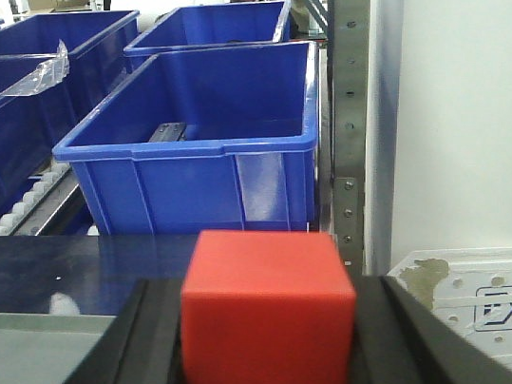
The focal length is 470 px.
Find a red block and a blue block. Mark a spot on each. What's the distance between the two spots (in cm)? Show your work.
Red block: pixel (270, 297), depth ≈ 8.3 cm
Blue block: pixel (240, 173), depth ≈ 61.2 cm
Difference across the image ≈ 4.4 cm
Depth difference = 61.2 − 8.3 = 52.9 cm
Straight-line distance = √(difference across the image² + depth difference²) = √(4.4² + 52.9²) = 53.1 cm
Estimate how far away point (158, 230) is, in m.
0.674
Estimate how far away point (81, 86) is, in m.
1.099
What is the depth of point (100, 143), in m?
0.716
